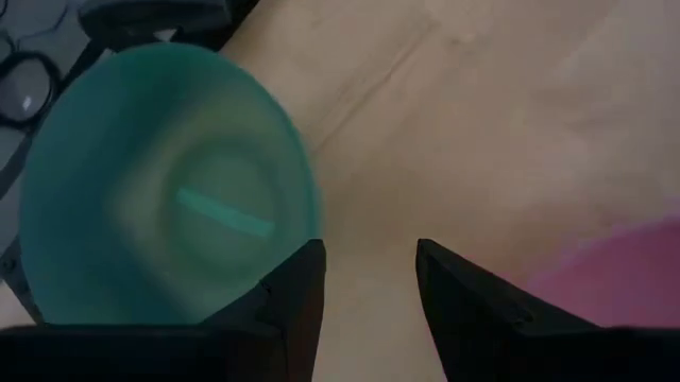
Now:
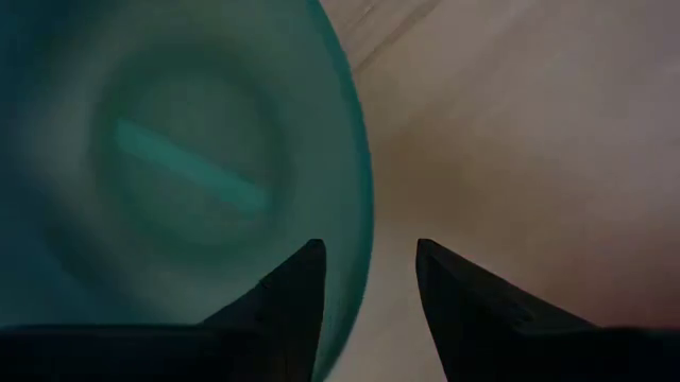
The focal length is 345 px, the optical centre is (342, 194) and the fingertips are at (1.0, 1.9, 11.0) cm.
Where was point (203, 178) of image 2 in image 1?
[232, 220]
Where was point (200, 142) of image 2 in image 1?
[230, 196]
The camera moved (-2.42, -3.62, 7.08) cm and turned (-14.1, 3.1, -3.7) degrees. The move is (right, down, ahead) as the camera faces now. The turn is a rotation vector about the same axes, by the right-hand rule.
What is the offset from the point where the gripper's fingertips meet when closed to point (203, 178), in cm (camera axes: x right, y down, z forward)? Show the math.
In image 1: (232, 220)
Lens distortion: small
Without the rotation = (232, 220) rotated by (14.1, -3.1, 3.7) degrees = (210, 126)
Shift in y = 126 - 178 = -52 px
Pixels from centre = 126 - 194 = -68 px
Depth = (focal length · move down - pixels from centre · move ahead) / shift = (345 · (-3.62) - (-68) · 7.08) / (-52) = (-1248.9 - (-481.44)) / (-52) = -767.46 / (-52) = 14.8 cm
Right of the camera = (x - centre x) · depth / focal length = (203 - 342) · 14.8 / 345 = -6.0 cm
Down from the camera = (y - centre y) · depth / focal length = (178 - 194) · 14.8 / 345 = -0.7 cm
From the fingertips = (right, down, depth) - fingertips = (-6.0, -0.7, 14.8) - (1.0, 1.9, 11.0) = (-7.0, -2.6, 3.8) cm
Between the fingers? no
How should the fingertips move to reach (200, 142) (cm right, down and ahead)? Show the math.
In image 1: (230, 196)
Lens distortion: small
Without the rotation = (230, 196) rotated by (14.1, -3.1, 3.7) degrees = (208, 100)
Shift in y = 100 - 142 = -42 px
Pixels from centre = 100 - 194 = -94 px
Depth = (focal length · move down - pixels from centre · move ahead) / shift = (345 · (-3.62) - (-94) · 7.08) / (-42) = (-1248.9 - (-665.52)) / (-42) = -583.38 / (-42) = 13.9 cm
Right of the camera = (x - centre x) · depth / focal length = (200 - 342) · 13.9 / 345 = -5.7 cm
Down from the camera = (y - centre y) · depth / focal length = (142 - 194) · 13.9 / 345 = -2.1 cm
From the fingertips = (right, down, depth) - fingertips = (-5.7, -2.1, 13.9) - (1.0, 1.9, 11.0) = (-6.7, -4.0, 2.9) cm
Between the fingers? no
